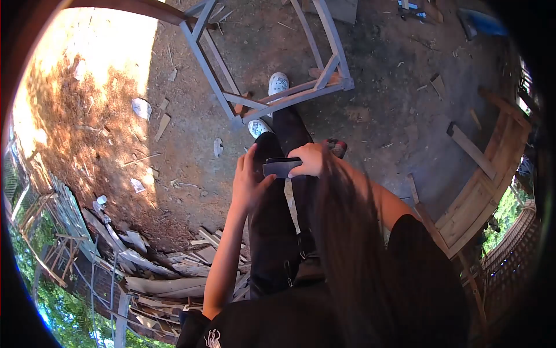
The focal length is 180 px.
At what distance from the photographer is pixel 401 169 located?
1.261 m

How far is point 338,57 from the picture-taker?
40.3 cm

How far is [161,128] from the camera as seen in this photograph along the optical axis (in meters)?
0.882

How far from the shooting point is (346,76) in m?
0.438

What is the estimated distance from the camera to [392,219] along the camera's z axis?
25.1 cm

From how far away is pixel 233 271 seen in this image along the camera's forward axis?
0.305 metres

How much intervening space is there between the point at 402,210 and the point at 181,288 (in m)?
2.363

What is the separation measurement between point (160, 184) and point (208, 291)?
1.144 m

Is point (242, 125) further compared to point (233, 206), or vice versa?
point (242, 125)

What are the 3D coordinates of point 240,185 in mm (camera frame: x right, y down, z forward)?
(-73, 14, 359)

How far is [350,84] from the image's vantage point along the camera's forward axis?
452mm

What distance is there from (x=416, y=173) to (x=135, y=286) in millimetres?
3345

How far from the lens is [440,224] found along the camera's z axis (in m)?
1.375

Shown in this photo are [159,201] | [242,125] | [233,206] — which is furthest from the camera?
[159,201]

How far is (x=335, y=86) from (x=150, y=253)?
2509 millimetres

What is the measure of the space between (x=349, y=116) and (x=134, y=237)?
2.263 meters

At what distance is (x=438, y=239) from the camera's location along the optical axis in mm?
1052

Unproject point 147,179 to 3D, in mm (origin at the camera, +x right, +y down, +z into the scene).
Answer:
(-971, 11, 1094)

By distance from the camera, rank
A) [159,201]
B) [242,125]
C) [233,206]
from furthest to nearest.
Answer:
[159,201], [242,125], [233,206]

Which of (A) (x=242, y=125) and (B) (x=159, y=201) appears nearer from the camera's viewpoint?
(A) (x=242, y=125)

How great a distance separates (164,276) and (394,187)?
111.60 inches

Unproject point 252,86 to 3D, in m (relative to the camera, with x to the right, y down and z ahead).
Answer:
(-0.122, -0.470, 0.819)
